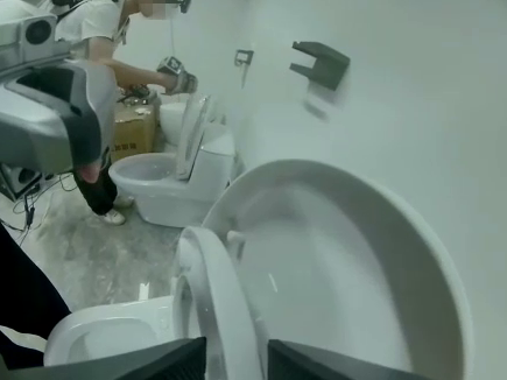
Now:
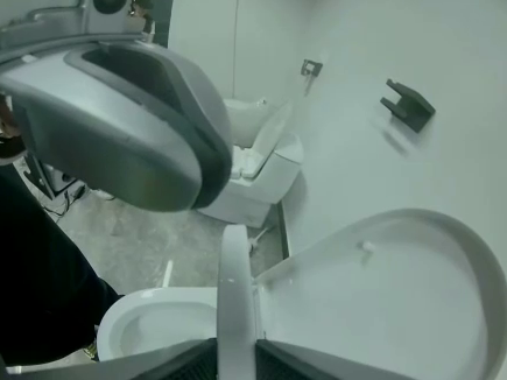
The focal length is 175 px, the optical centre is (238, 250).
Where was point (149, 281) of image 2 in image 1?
[103, 300]
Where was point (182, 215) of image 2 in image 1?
[130, 227]
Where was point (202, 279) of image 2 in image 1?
[154, 290]
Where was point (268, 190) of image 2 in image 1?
[203, 188]
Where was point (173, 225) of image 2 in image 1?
[122, 240]
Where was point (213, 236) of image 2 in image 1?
[163, 244]
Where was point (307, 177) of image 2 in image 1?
[247, 168]
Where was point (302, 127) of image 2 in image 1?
[241, 118]
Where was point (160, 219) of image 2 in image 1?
[109, 236]
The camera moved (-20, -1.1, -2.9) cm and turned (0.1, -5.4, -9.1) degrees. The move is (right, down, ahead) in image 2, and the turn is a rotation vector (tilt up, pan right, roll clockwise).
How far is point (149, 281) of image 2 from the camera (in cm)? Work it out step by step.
Same point in image 1: (103, 300)
Lens distortion: too large to triangulate
Estimated depth ≈ 88.7 cm
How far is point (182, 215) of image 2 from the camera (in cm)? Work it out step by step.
Same point in image 1: (130, 227)
Lens distortion: too large to triangulate
Estimated depth ≈ 116.2 cm
